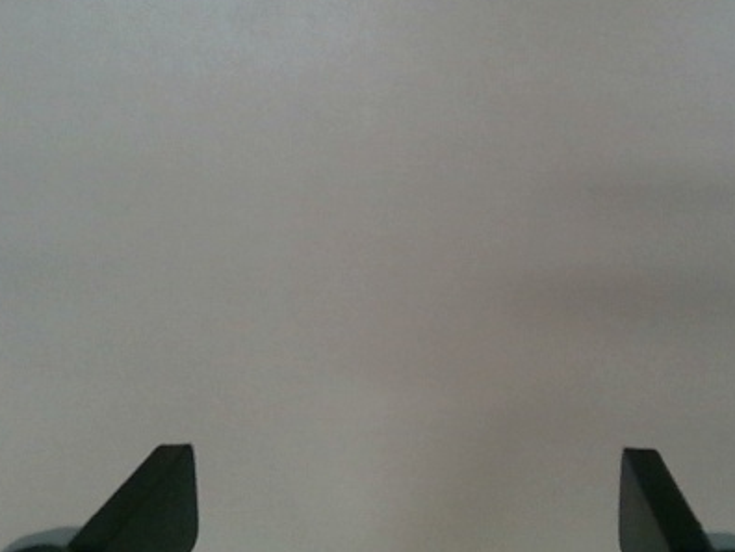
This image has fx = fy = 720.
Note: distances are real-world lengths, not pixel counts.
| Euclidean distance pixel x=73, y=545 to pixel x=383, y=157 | 50.8 cm |
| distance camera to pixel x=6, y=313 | 69.3 cm |
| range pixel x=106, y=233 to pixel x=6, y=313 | 12.4 cm |
